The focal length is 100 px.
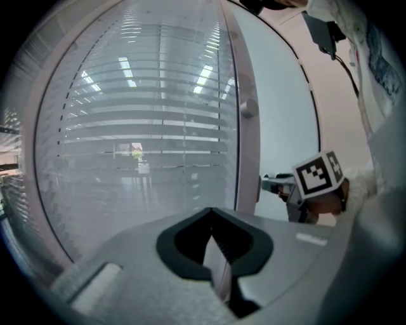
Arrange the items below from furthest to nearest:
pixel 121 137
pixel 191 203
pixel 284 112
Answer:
pixel 284 112 > pixel 191 203 > pixel 121 137

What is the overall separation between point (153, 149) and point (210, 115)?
97 mm

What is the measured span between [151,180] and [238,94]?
198 millimetres

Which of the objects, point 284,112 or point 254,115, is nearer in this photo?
point 254,115

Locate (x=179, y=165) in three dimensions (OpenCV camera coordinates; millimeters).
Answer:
(-35, 5, 129)

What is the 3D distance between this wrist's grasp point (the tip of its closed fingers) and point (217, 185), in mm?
45

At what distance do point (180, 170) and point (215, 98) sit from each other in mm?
127

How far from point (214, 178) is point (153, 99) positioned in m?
0.147

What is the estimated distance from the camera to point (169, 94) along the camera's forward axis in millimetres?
117

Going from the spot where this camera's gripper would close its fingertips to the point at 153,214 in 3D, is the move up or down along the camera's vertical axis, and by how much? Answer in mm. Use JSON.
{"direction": "down", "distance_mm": 24}

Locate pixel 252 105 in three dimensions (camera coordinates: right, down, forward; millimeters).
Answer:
(82, -98, 140)

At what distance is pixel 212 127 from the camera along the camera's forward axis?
14.2 centimetres

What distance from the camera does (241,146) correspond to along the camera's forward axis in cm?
15.3

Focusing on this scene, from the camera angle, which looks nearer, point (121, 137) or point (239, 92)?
point (121, 137)

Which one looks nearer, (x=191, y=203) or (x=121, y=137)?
(x=121, y=137)

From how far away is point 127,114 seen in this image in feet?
0.325

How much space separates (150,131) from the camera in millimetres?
112

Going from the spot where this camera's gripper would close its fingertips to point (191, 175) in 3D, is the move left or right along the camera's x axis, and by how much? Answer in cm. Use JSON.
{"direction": "left", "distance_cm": 2.7}

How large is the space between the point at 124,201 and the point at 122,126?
0.102 meters

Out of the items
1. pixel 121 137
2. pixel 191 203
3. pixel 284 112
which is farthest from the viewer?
pixel 284 112

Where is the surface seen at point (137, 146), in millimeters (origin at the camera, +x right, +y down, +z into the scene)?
(-87, -20, 108)

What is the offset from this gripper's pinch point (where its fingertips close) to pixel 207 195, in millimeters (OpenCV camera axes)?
(-4, 0, 36)

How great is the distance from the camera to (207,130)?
140 millimetres

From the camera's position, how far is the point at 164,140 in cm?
12.0

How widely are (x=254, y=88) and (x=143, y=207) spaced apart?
0.960ft

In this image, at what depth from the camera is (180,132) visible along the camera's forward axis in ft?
0.416

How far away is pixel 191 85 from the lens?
0.414ft
